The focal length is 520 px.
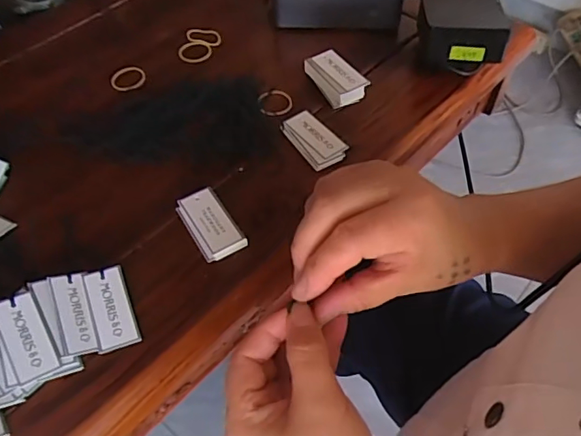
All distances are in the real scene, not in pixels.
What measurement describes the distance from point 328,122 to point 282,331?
228 mm

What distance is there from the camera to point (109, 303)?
34.2cm

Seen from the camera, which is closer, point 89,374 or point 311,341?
point 311,341

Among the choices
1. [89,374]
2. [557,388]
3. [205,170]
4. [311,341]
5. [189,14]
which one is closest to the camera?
[557,388]

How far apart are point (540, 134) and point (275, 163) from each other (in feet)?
4.259

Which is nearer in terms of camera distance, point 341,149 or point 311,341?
point 311,341

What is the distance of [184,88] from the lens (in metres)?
0.473

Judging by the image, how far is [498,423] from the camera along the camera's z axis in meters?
0.227

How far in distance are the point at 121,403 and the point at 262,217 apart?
6.24 inches

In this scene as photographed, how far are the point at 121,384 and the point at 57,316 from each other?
60 mm

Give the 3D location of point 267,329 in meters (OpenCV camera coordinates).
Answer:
(-0.012, 0.059, 0.270)

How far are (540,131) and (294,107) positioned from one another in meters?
1.261

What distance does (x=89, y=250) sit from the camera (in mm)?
378

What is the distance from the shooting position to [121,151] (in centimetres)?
43.3

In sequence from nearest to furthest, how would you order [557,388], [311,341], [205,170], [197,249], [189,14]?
[557,388], [311,341], [197,249], [205,170], [189,14]

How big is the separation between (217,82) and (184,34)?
0.301 ft

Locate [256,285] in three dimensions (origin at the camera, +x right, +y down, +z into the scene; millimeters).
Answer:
(-24, 47, 360)

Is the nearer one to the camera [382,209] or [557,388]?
[557,388]

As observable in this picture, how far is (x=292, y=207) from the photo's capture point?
394mm

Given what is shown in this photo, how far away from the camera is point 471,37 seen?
1.456ft

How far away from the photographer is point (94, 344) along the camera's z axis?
12.83 inches

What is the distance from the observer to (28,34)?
0.562 m

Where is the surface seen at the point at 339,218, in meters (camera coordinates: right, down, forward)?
(0.024, 0.000, 0.257)
